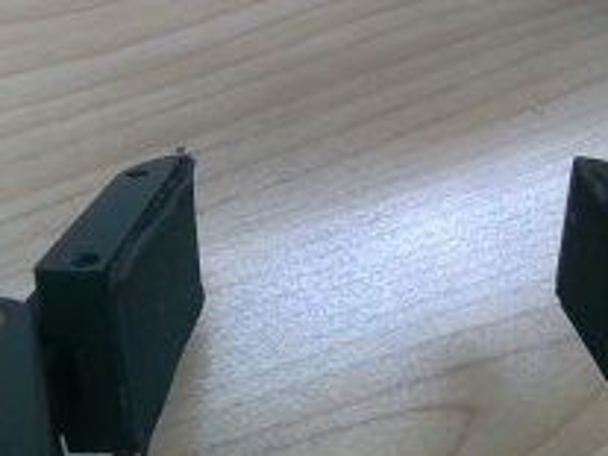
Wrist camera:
farther from camera: pixel (245, 92) or pixel (541, 351)?
pixel (245, 92)
What's the z-distance of pixel (459, 107) from the camera? (in cm)
14.4
Could you work out the distance between pixel (359, 257) and pixel (165, 180)? (in cm)
4.7
